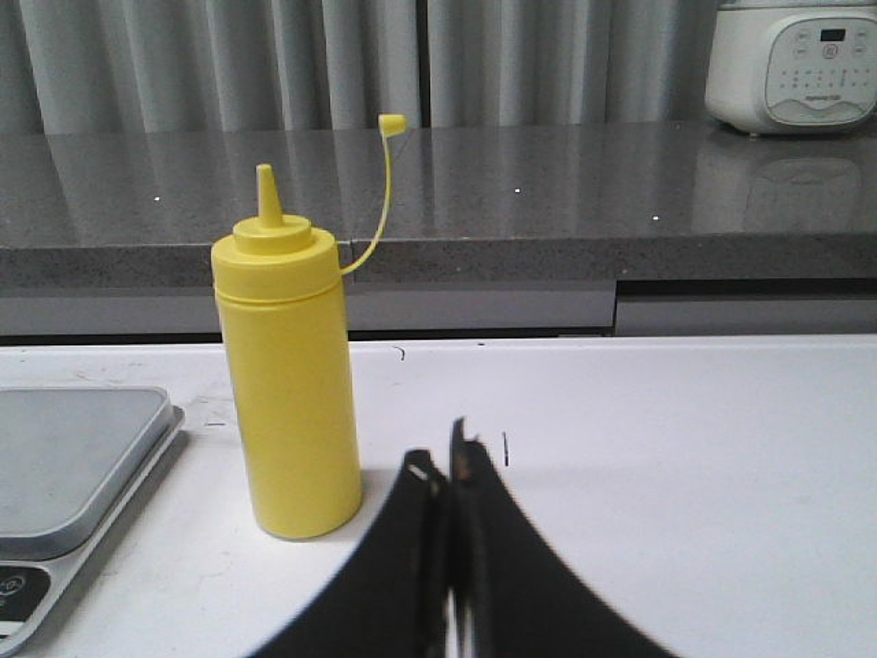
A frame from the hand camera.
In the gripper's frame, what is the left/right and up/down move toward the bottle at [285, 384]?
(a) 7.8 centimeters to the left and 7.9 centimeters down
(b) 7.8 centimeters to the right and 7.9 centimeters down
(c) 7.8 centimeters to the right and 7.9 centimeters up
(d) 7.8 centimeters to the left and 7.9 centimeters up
(a) 7.8 centimeters to the left and 7.9 centimeters down
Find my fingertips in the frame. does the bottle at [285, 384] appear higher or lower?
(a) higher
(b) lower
(a) higher
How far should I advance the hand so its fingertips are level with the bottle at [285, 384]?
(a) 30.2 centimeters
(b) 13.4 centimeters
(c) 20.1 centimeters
(c) 20.1 centimeters
